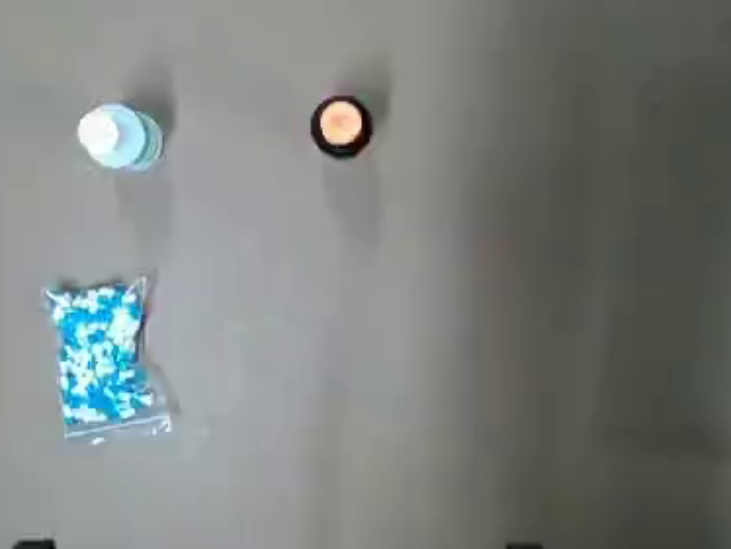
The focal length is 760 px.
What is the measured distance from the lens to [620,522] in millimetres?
665

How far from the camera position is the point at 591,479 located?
2.166ft

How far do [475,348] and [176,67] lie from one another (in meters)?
0.339

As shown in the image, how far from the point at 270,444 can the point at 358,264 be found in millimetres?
174

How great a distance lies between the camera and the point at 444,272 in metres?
0.639

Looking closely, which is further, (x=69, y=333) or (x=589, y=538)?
(x=589, y=538)

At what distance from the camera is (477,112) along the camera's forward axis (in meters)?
0.626

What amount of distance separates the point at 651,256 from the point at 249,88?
359mm

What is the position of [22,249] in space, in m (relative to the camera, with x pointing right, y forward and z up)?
(-0.291, 0.629, 0.022)

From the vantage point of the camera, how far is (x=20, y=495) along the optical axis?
651 mm

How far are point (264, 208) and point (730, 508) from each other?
0.479 metres

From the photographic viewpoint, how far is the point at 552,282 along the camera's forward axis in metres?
0.642

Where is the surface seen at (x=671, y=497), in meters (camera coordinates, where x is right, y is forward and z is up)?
(0.265, 0.663, -0.194)

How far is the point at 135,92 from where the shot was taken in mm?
618

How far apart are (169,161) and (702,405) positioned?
19.49 inches

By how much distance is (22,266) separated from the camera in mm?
630

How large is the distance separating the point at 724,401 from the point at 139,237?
0.514m

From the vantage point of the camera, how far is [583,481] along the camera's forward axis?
25.99 inches

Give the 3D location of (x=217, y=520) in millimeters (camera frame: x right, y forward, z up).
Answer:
(-131, 658, -219)
